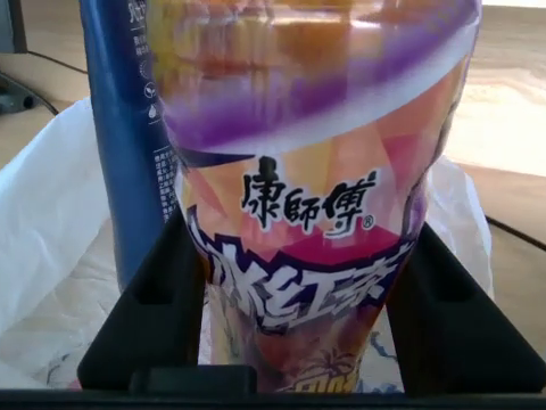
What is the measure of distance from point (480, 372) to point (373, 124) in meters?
0.05

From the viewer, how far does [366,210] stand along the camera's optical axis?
0.230ft

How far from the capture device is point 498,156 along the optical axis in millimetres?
404

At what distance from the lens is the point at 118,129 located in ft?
0.40

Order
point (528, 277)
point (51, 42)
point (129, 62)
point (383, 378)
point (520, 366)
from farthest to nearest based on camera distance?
point (51, 42) > point (528, 277) > point (383, 378) > point (129, 62) > point (520, 366)

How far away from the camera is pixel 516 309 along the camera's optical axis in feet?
0.76

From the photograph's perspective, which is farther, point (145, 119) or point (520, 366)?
point (145, 119)

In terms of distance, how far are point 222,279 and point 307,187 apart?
3.4 cm

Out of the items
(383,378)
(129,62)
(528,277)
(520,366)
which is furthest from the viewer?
(528,277)

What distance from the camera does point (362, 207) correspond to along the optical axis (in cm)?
7.0

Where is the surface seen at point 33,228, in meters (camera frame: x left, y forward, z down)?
(0.117, 0.179, 0.011)

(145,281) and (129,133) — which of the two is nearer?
(145,281)

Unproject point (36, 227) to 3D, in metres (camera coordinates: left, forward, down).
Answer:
(0.117, 0.182, 0.011)

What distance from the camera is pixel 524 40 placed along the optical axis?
34.7 cm

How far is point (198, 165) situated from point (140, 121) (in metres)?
0.06

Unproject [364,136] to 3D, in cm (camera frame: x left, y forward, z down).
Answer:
(-1.5, 6.1, -1.1)

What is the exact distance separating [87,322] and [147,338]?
0.498 feet

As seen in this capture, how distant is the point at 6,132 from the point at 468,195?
0.48 metres

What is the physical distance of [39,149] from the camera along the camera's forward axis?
16.9 centimetres

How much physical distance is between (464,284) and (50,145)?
17.9cm

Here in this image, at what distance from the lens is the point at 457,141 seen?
0.41 m

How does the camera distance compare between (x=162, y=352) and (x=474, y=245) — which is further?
(x=474, y=245)

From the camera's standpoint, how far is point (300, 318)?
0.277 ft
